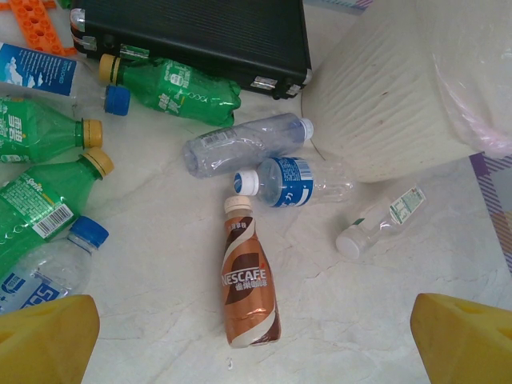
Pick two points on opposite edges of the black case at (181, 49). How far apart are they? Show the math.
Actual size ~ 29.3 cm
Edges: (78, 49), (308, 49)
Size in the image = 308 - 78 = 230 px
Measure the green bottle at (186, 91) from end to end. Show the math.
Actual size ~ 15.6 cm
Edges: (100, 63), (235, 108)
Size in the image = sqrt((235 - 100)**2 + (108 - 63)**2) = 142 px
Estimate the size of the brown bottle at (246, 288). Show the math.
Actual size ~ 16.2 cm
Edges: (232, 197), (255, 345)
Size in the image = sqrt((255 - 232)**2 + (345 - 197)**2) = 150 px
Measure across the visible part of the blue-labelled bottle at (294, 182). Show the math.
Actual size ~ 5.9 cm
Edges: (293, 158), (295, 206)
Size in the image = sqrt((295 - 293)**2 + (206 - 158)**2) = 48 px
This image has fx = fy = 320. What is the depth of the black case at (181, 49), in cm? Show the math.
Distance from the camera = focal length * actual size / size in the image = 320 * 29.3 / 230 = 40.8 cm
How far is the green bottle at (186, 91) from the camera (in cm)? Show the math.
Distance from the camera = focal length * actual size / size in the image = 320 * 15.6 / 142 = 35.2 cm
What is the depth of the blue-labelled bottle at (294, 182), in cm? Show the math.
Distance from the camera = focal length * actual size / size in the image = 320 * 5.9 / 48 = 39.3 cm
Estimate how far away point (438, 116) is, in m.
0.322
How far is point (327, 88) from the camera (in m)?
0.427
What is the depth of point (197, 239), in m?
0.371
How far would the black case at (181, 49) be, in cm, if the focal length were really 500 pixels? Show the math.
Distance from the camera = focal length * actual size / size in the image = 500 * 29.3 / 230 = 63.7 cm
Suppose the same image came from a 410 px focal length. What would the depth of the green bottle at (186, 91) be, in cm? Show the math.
Distance from the camera = focal length * actual size / size in the image = 410 * 15.6 / 142 = 45.0 cm
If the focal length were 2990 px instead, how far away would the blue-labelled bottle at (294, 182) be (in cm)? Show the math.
Distance from the camera = focal length * actual size / size in the image = 2990 * 5.9 / 48 = 367.5 cm
